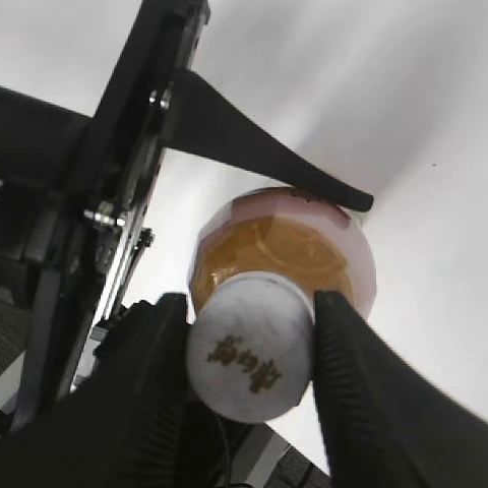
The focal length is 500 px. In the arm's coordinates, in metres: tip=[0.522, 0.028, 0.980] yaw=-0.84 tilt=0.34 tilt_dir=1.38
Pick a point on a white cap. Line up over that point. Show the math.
White cap: at (250, 351)
Going straight down, the gripper lands at: (252, 329)
Offset right in the picture ≈ 0.002 m
Offset up in the picture ≈ -0.001 m
Picture right, in the arm's axes = (cos(yaw), sin(yaw)) = (cos(-0.84), sin(-0.84)) = (0.667, -0.745)
Picture up, in the arm's axes = (-sin(yaw), cos(yaw)) = (0.745, 0.667)
Move = offset right × picture right + offset up × picture up = 0.002 × (0.667, -0.745) + (-0.001) × (0.745, 0.667) = (0.001, -0.002) m
Goal = tip + move = (0.522, 0.028) + (0.001, -0.002) = (0.523, 0.026) m
Length of the move = √(0.001² + (-0.002)²) = 0.002 m
Lined up before moving (within 0.02 m)? 0.002 < 0.02, so yes
